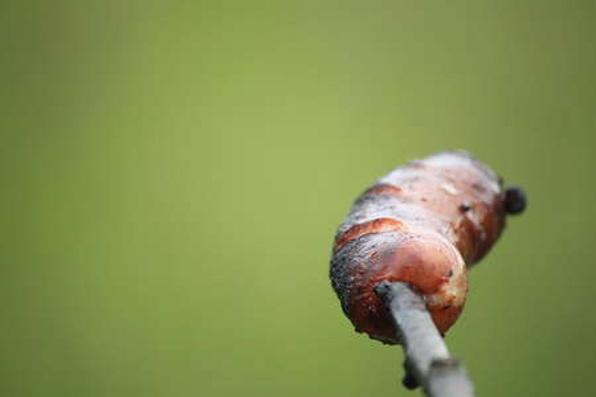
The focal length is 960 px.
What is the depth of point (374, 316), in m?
0.278
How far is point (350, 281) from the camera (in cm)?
28.5
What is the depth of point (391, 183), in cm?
34.4
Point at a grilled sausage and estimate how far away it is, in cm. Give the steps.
Position in the image: (420, 237)
Edge pixels: (343, 308), (492, 171)
Size in pixels = √((492 - 343)² + (308 - 171)²) = 202 px
Physical size ≈ 6.5 cm
Distance = focal length × physical size / size in pixels = 960 × 6.5 / 202 = 30.9 cm
